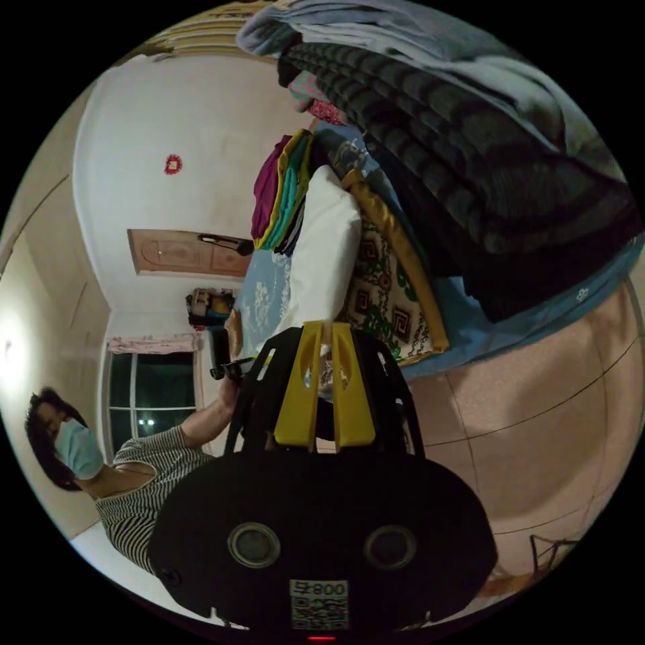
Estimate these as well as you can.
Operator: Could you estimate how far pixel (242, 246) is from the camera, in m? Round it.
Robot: approximately 3.87 m
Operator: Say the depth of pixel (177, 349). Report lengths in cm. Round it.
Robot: approximately 440 cm
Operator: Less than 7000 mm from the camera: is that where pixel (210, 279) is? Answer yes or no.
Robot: yes
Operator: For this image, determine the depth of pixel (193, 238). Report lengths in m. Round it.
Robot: approximately 3.33 m
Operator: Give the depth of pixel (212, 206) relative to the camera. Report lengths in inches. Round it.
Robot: approximately 112 in
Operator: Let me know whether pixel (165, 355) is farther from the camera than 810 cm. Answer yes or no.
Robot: no
